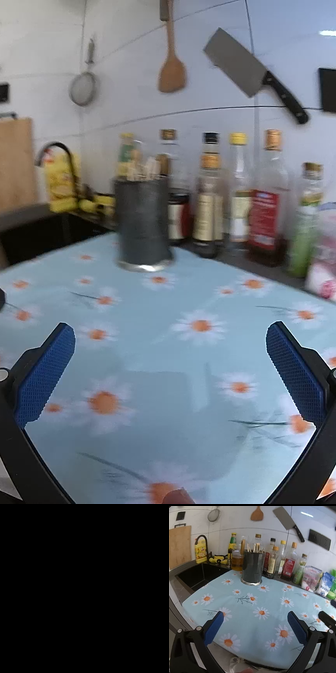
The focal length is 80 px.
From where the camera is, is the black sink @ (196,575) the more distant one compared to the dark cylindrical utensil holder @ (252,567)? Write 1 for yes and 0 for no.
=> 1
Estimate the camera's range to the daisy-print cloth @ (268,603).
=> about 30.2 centimeters
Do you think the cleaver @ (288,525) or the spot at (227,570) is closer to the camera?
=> the cleaver @ (288,525)
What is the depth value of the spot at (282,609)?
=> about 28.2 centimeters
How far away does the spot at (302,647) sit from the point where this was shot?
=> about 15.1 centimeters
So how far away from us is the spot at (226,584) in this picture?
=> about 38.2 centimeters
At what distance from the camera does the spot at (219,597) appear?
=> about 30.2 centimeters
